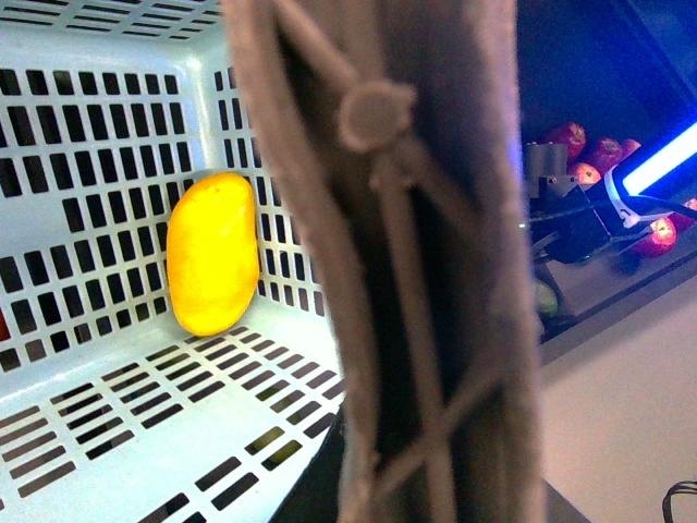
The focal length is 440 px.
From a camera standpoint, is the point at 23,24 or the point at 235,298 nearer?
the point at 23,24

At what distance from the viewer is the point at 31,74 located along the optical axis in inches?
9.59

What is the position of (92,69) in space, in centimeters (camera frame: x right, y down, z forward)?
(-15.7, -12.1, 26.3)

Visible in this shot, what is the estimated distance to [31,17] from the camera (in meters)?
0.222

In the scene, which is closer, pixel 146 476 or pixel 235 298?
pixel 146 476

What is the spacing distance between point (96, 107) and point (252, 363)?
0.190m

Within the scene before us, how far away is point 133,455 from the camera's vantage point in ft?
0.759

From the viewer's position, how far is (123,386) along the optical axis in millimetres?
282

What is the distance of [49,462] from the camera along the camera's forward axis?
0.228 m

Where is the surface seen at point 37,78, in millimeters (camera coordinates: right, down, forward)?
(-178, -108, 246)

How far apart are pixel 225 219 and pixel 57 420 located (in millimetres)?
158

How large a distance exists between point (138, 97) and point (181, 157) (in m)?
0.046

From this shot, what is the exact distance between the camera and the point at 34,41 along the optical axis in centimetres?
24.1

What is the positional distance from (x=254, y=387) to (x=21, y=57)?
23.1 centimetres

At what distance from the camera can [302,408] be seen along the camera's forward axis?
0.255 m

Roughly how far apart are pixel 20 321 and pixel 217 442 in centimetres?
15.4

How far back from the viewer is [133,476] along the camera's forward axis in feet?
0.722

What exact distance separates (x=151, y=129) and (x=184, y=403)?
0.181 metres

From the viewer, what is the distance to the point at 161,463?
0.227m

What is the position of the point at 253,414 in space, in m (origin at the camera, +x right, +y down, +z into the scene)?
(-0.056, 0.086, 0.254)
